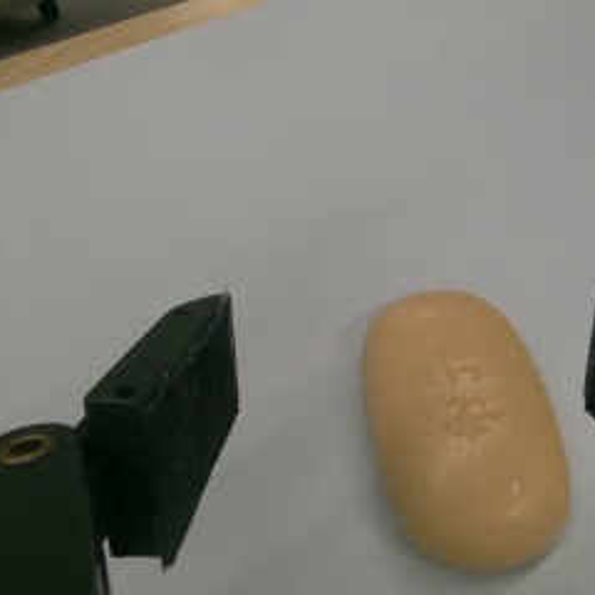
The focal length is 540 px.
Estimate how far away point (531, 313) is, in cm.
20.8
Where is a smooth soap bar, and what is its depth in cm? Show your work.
Location: (459, 415)
Endpoints: (378, 459), (548, 402)
Size in the image = √((548 − 378)² + (459 − 402)²) = 179 px
True size ≈ 5.4 cm
Depth = focal length × true size / size in the image = 540 × 5.4 / 179 = 16.3 cm
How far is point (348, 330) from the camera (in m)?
0.206
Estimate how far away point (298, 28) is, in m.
0.336
